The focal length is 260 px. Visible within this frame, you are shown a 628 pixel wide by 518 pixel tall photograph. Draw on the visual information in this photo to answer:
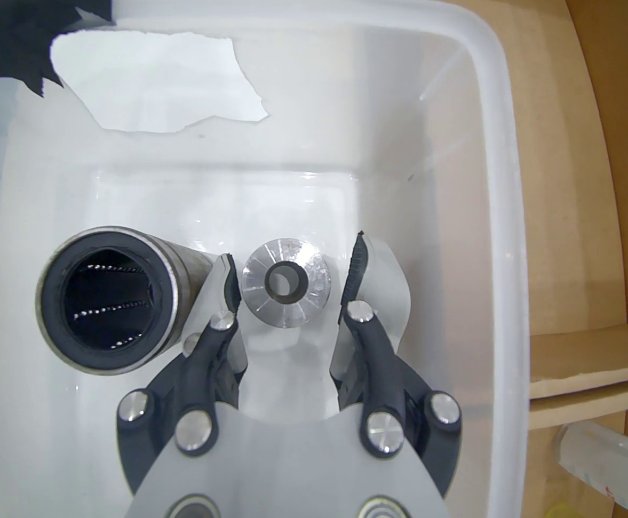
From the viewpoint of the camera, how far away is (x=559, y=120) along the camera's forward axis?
0.188 metres

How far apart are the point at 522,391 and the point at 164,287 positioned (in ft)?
0.365

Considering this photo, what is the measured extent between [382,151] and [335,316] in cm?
10.0

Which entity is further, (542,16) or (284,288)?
(542,16)

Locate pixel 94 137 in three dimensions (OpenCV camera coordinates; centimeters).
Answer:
(-11.5, -6.4, 12.2)

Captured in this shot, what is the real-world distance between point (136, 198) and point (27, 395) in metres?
0.125

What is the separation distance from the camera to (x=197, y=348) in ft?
0.256

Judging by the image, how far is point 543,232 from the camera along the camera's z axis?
0.179 meters

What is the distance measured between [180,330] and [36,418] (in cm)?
12.9

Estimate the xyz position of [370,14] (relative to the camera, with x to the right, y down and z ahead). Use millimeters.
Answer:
(17, -72, 71)

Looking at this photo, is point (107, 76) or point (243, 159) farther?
point (243, 159)

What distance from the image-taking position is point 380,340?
0.082m

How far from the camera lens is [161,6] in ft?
0.212

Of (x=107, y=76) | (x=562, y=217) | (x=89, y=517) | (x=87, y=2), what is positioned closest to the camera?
(x=87, y=2)

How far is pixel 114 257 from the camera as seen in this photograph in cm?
9.6

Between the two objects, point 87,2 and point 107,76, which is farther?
point 107,76

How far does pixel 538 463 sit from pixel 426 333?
0.174 meters

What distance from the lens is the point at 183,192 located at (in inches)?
6.10

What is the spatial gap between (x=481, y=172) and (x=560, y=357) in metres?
0.124

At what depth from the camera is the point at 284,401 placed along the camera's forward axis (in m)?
0.154

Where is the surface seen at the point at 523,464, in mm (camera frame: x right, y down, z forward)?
(57, 56, 66)

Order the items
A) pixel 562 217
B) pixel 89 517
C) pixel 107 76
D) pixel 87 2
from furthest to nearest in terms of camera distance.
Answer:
pixel 562 217 > pixel 89 517 > pixel 107 76 > pixel 87 2

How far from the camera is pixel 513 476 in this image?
66 mm
